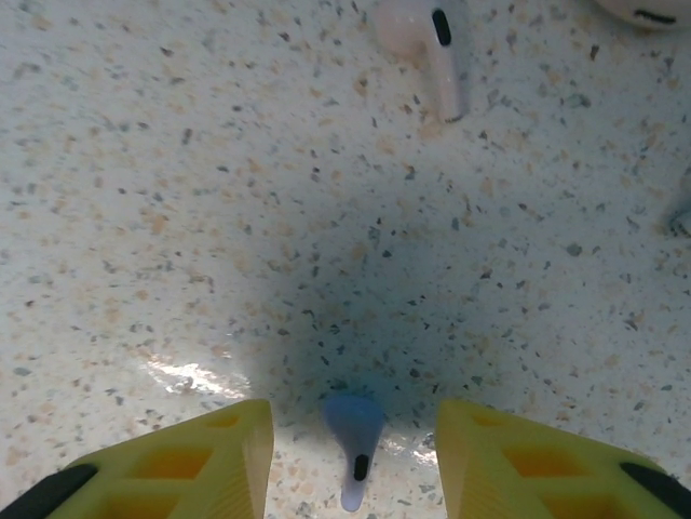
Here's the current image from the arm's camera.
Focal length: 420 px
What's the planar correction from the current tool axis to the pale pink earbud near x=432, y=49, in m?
0.018m right; 0.074m up
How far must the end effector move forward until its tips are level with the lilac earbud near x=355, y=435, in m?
0.009m
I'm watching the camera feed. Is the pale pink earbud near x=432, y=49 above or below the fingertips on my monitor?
above
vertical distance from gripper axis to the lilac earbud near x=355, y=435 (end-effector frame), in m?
0.014m down
